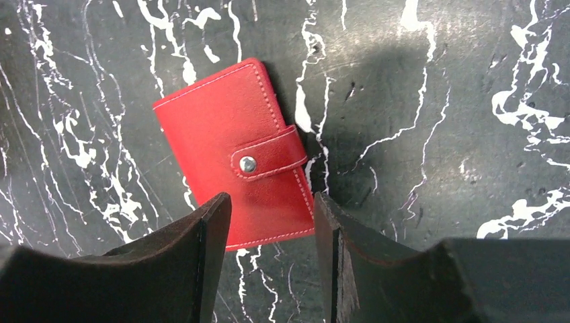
(1) left or right for the card holder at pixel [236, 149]
Reply in plain English.
Solution: To reach the card holder, the hand has to go left.
(2) How far ahead of your fingertips is the card holder, counting only the way the gripper faces? In mm, please. Reply in plain English.
Solution: In the pointing direction, the distance still to close between the jaws and the card holder is 30 mm.
